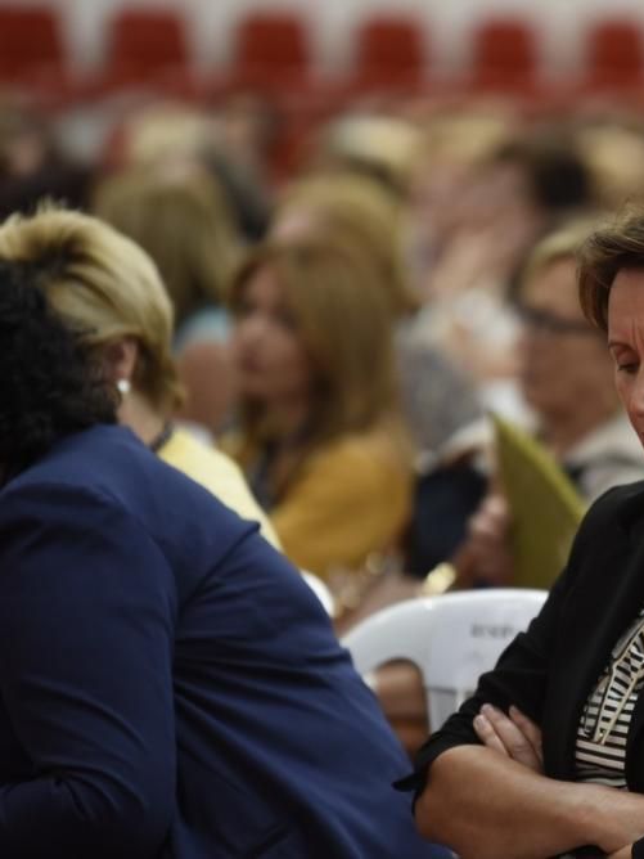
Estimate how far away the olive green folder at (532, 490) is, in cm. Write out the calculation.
Edges: (509, 421), (533, 588)
Real span ≈ 31.0 cm
Span in pixels = √((533 − 509)² + (588 − 421)²) = 169 px
Focal length ≈ 3680 px
Depth = focal length × real span / span in pixels = 3680 × 31.0 / 169 = 675.0 cm
